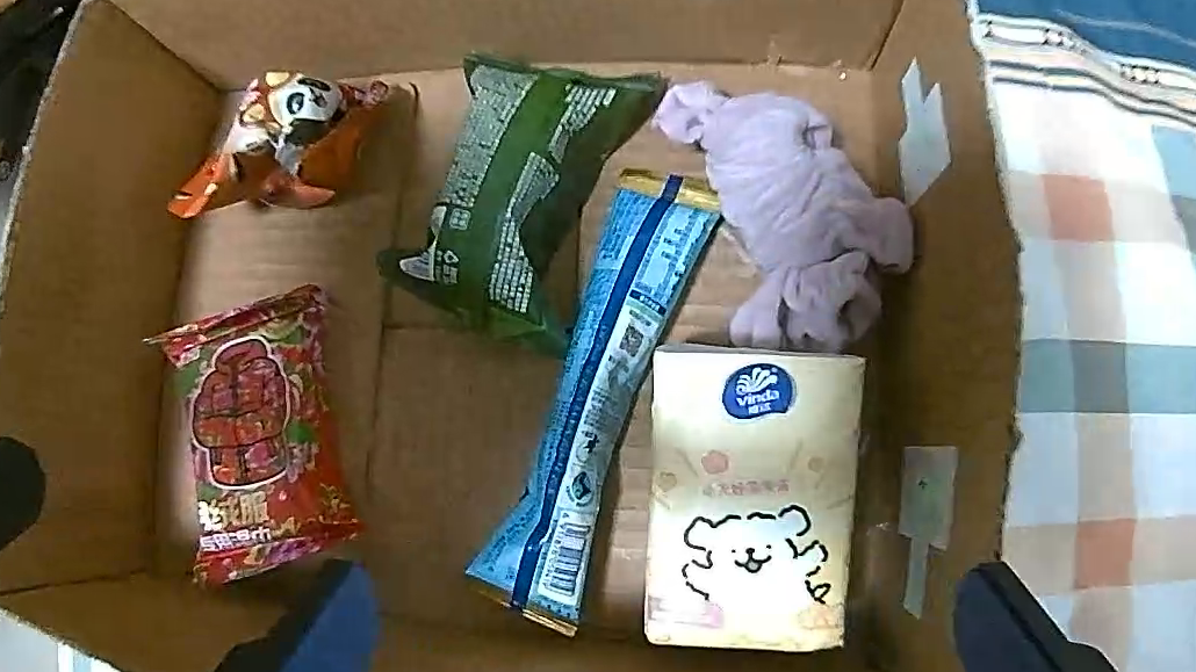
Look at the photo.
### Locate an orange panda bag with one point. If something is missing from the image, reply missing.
column 283, row 141

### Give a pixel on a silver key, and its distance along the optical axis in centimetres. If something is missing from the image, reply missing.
missing

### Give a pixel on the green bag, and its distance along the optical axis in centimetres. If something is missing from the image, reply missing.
column 518, row 190, 23.0 cm

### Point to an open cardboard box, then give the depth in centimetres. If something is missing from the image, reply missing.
column 968, row 228, 18.4 cm

